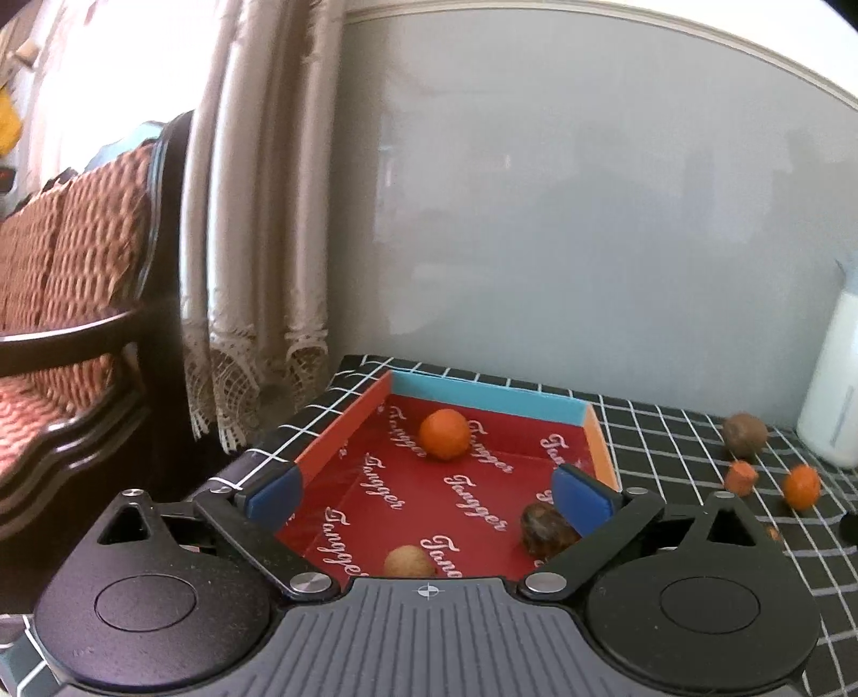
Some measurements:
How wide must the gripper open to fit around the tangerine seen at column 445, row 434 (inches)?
1.6 in
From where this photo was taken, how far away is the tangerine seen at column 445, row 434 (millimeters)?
296 mm
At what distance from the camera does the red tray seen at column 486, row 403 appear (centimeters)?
31.8 cm
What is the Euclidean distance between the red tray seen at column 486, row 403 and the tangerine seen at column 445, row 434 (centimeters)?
4.5 cm
